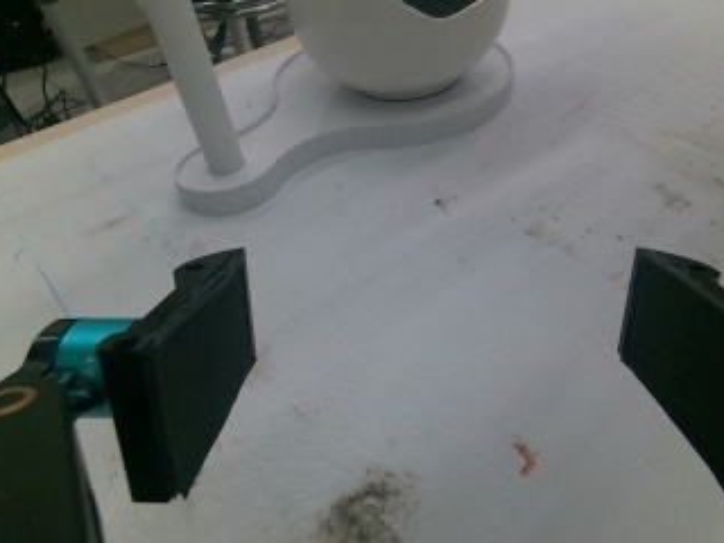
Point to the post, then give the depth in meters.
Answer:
[195,102], 0.250 meters

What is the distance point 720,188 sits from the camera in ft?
0.790

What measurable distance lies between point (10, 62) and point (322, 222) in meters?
2.588

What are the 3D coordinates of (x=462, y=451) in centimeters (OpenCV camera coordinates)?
(3.4, 6.0, 16.2)

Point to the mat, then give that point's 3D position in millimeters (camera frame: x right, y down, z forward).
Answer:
(546, 193), at (98, -41, 254)

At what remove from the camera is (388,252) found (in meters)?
0.235

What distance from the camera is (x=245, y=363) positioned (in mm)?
103

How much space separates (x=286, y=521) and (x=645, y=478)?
11.3 cm

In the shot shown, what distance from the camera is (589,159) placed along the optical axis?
10.72 inches

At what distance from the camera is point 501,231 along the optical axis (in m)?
0.237

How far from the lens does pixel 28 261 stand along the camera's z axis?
0.262 metres

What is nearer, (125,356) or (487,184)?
(125,356)

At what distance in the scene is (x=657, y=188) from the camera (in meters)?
0.247

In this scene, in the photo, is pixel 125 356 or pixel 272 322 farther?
pixel 272 322

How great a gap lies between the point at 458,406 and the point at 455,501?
1.30 inches

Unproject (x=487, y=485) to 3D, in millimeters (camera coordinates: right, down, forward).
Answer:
(40, 68, 153)

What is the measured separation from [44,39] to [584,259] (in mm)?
2583

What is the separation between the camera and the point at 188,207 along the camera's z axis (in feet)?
0.909

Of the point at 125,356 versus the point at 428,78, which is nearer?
the point at 125,356
